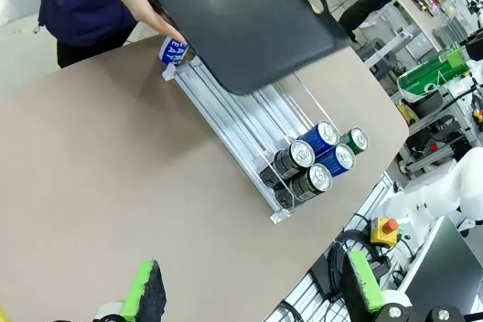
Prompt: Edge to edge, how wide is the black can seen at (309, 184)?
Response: 48 mm

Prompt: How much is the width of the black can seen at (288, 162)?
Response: 50 mm

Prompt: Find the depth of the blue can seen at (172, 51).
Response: 639 mm

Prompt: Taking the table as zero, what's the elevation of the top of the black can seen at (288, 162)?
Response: 129 mm

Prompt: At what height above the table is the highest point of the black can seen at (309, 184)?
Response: 128 mm

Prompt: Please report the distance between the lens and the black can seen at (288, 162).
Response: 570 mm

